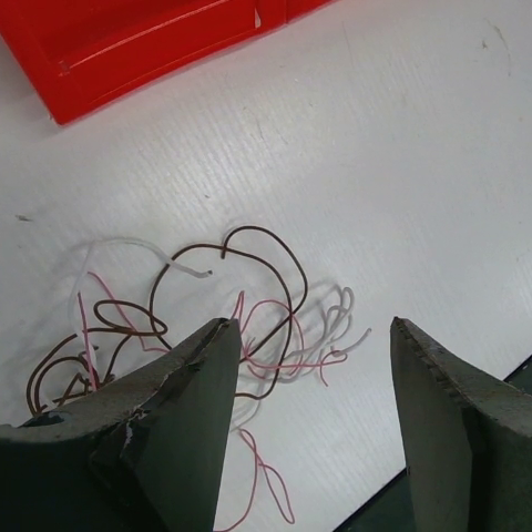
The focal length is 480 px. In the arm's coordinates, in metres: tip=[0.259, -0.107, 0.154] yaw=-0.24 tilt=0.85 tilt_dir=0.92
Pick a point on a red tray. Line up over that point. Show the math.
Red tray: at (92, 47)
Where the gripper would land: (217, 277)
Error right in the image ≈ -0.059 m
Error up in the image ≈ 0.103 m
Image right, in the arm's axes = (cos(yaw), sin(yaw)) = (cos(-0.24), sin(-0.24)) = (0.971, -0.238)
Image up, in the arm's axes = (-sin(yaw), cos(yaw)) = (0.238, 0.971)
Move = error right × image right + error up × image up = -0.059 × (0.971, -0.238) + 0.103 × (0.238, 0.971) = (-0.033, 0.114) m
New position = tip + move = (0.259, -0.107) + (-0.033, 0.114) = (0.226, 0.007) m
Distance to move = √((-0.033)² + 0.114²) = 0.119 m
Lined up already (within 0.02 m)? 0.119 ≥ 0.02, so no
